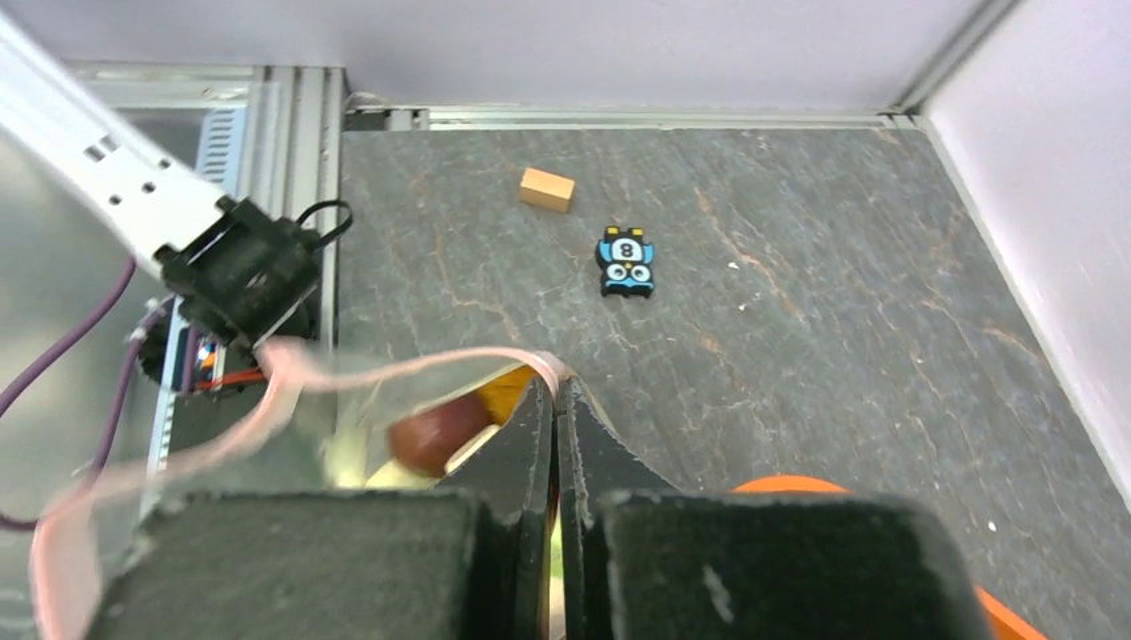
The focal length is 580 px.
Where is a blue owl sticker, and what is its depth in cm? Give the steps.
Pixel: (626, 254)
Edge pixels: (598, 262), (652, 262)
Span in the image = 652 - 598 = 54 px
Real span ≈ 5.2 cm
Distance = focal length * real span / span in the image = 580 * 5.2 / 54 = 55.9 cm
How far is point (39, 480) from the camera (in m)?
0.41
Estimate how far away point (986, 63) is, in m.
0.67
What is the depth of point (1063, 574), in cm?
49.3
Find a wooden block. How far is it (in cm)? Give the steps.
Pixel: (543, 190)
Edge pixels: (520, 183), (571, 196)
Span in the image = sqrt((571 - 520)^2 + (196 - 183)^2) = 53 px
Real span ≈ 5.0 cm
Distance = focal length * real span / span in the image = 580 * 5.0 / 53 = 54.7 cm
